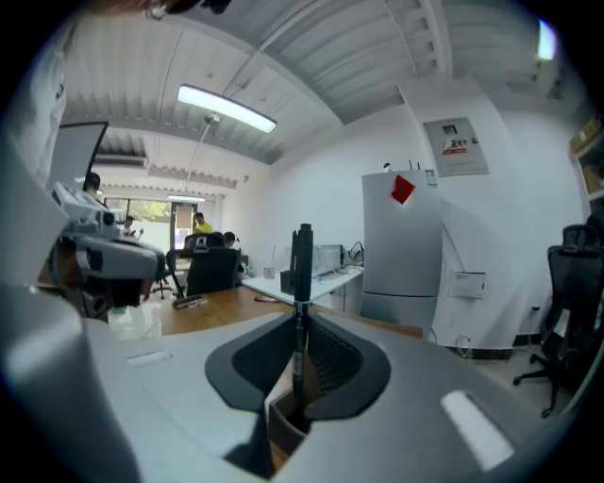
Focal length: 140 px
1. Estimate the distance between the camera and the point at <219, 205>.
A: 9.93 m B: 4.70 m
B: 4.70 m
2. For the point at <413, 316> and the point at <373, 137>, whose distance to the camera is larger?
A: the point at <373, 137> B: the point at <413, 316>
A: the point at <373, 137>
3. How far back from the lens is the point at <218, 175>?
A: 3.39 m B: 7.29 m C: 15.67 m
A: 3.39 m
4. Taking 2 m as the threshold, is the point at <223, 270> beyond it from the camera?
A: No B: Yes
A: No
